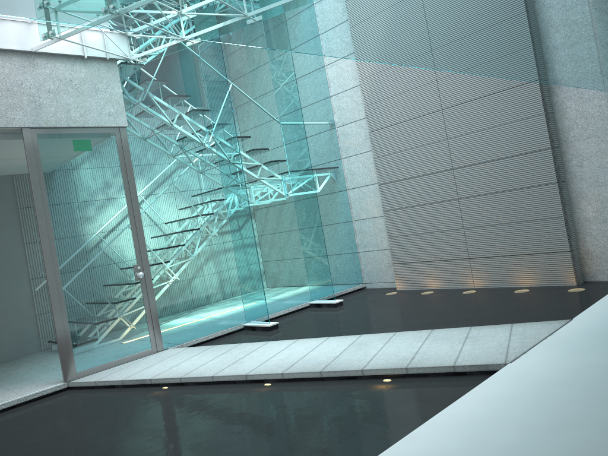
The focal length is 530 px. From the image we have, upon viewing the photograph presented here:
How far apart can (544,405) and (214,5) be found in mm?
2042

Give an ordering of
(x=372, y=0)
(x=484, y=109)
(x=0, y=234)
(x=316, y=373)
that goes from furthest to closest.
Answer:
(x=0, y=234) > (x=484, y=109) > (x=316, y=373) > (x=372, y=0)

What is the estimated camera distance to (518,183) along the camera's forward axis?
194 inches

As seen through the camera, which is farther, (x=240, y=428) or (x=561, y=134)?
(x=561, y=134)

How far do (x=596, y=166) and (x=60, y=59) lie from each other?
4.70 meters

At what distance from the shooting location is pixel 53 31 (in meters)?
4.00

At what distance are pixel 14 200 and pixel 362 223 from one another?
13.3ft

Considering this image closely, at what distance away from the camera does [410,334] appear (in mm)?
3750

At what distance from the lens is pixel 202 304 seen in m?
5.07

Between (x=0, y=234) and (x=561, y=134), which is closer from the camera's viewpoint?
(x=561, y=134)

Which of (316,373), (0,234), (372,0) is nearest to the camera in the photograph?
(372,0)

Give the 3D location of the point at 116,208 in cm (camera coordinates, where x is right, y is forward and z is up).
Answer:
(-165, 462, 1)

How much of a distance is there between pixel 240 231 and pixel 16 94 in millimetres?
2279

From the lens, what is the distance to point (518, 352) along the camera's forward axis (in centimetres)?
294

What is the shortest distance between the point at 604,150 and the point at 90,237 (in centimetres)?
446

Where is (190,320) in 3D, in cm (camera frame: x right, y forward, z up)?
(-107, 496, -104)

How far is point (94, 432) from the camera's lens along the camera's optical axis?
304 centimetres

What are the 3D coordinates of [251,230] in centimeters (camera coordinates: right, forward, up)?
(-51, 515, -20)

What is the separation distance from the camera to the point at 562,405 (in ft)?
7.15

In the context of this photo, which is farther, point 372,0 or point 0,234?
point 0,234

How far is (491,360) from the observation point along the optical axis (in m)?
2.88

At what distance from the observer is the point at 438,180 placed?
5.54 meters

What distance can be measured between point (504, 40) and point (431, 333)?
199cm
